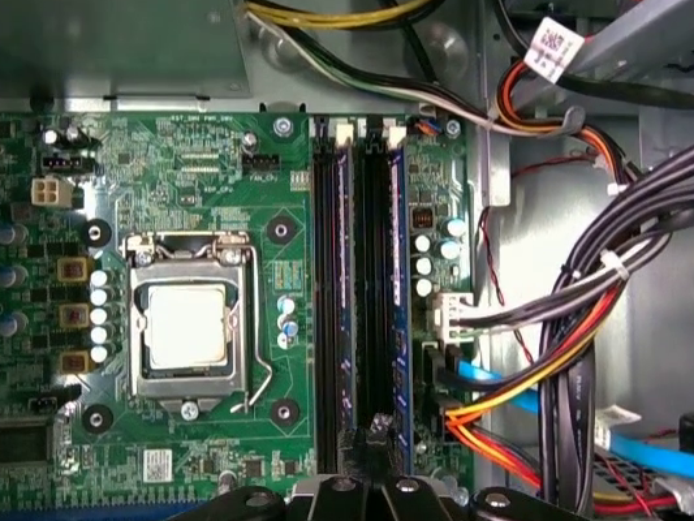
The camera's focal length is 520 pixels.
Q: Any idea how wide the white sticker near x=552, y=48 is (mm)? Tell me briefly.
A: Roughly 13 mm.
